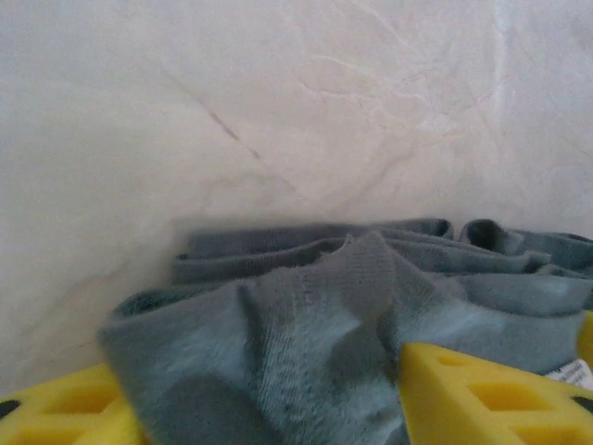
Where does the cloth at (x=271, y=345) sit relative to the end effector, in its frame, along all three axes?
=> 0 cm to the left, 2 cm up and 2 cm back, relative to the hand.
